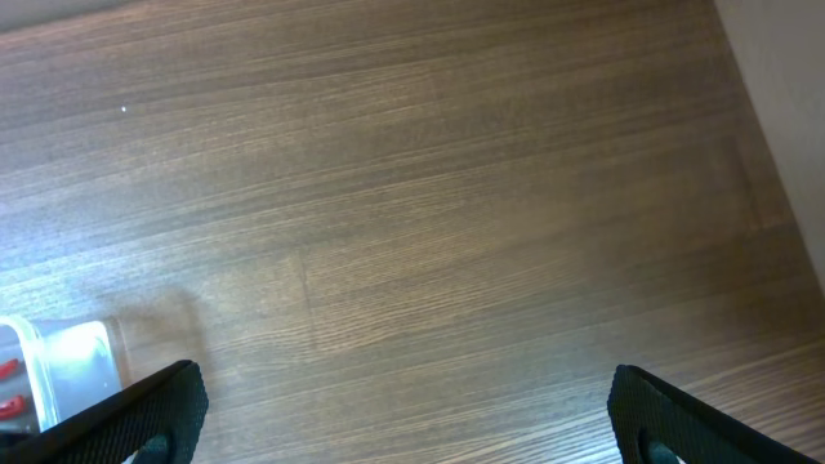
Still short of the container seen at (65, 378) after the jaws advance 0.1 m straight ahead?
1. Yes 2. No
1
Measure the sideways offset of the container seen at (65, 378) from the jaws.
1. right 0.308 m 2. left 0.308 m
2
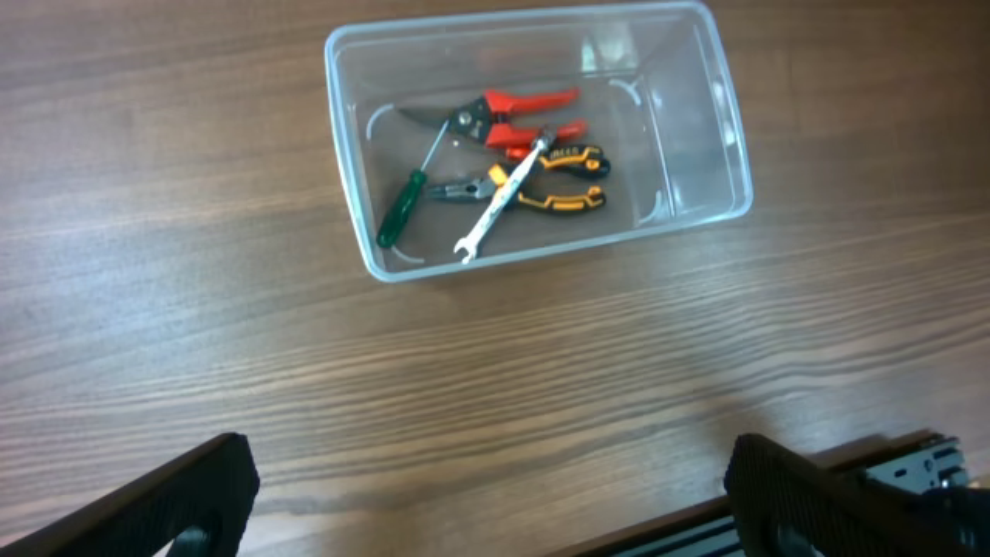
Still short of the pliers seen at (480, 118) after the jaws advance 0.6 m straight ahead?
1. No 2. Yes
1
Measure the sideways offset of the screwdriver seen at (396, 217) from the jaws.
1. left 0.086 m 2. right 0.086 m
1
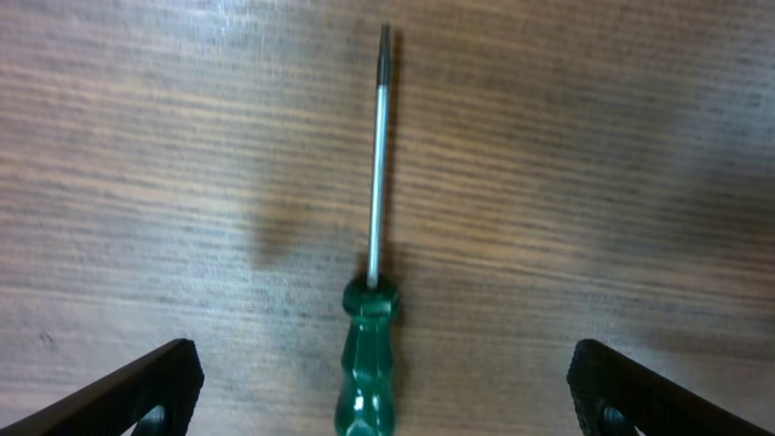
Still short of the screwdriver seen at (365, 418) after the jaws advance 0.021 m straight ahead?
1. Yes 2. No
2
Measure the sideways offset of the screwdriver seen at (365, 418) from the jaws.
Left 0.006 m.
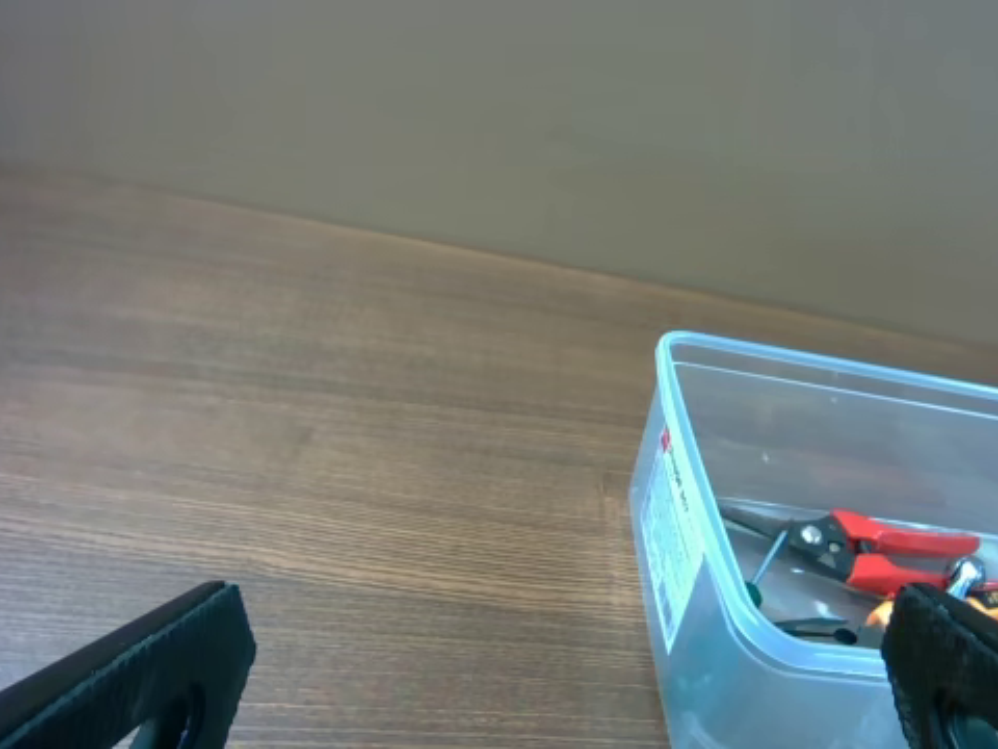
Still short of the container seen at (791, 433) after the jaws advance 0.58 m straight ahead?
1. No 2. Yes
1
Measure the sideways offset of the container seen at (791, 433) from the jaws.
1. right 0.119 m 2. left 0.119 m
1
